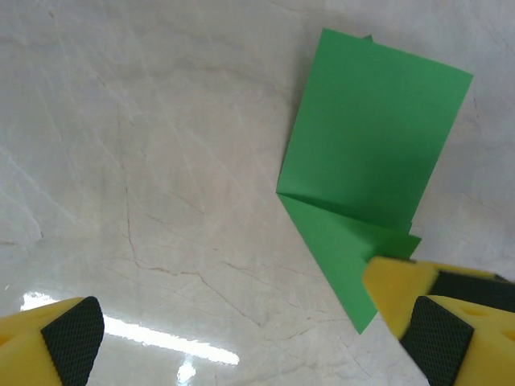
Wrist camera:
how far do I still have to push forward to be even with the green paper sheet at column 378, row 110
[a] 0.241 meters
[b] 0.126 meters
[b] 0.126 meters

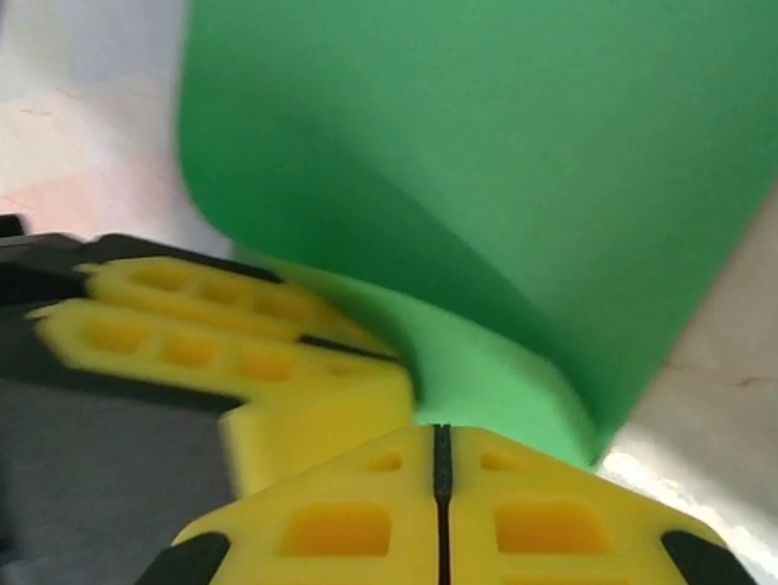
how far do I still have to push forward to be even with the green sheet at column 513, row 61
0.021 meters

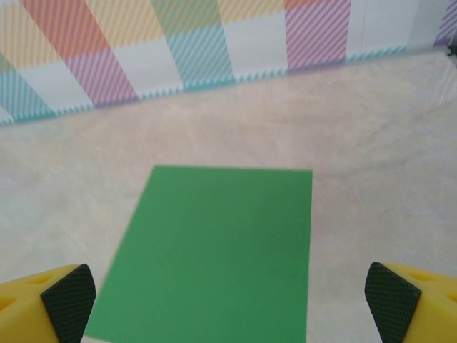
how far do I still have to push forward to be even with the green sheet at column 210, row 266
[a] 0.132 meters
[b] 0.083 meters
[a] 0.132 meters

